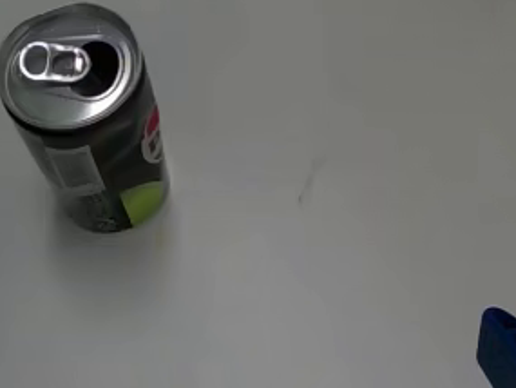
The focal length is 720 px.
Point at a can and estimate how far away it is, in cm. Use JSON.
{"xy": [89, 127], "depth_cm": 24.2}
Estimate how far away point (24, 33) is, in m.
0.252
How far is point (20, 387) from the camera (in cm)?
29.0
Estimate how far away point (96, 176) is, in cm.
27.1
